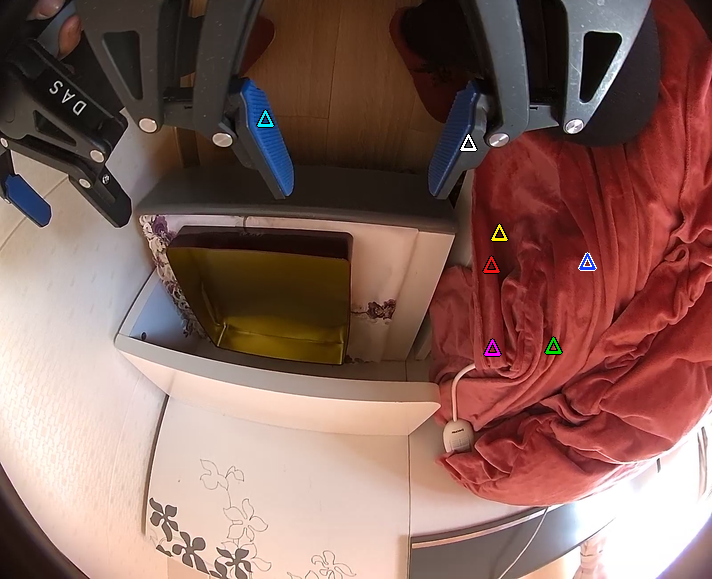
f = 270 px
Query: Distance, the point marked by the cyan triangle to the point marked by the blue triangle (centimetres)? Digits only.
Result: 28.1
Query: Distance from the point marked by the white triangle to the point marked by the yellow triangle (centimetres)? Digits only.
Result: 29.9
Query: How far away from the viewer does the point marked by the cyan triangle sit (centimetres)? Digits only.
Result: 7.3
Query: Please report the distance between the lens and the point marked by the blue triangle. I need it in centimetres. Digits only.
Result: 19.5
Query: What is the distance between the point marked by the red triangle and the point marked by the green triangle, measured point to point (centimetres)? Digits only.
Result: 12.8
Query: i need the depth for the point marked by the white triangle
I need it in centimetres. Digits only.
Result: 6.9
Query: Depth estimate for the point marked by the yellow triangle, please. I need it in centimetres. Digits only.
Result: 32.4
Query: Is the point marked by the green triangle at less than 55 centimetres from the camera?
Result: yes
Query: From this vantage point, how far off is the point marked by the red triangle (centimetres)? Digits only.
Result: 31.4
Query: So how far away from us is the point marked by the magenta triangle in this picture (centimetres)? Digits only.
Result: 29.5
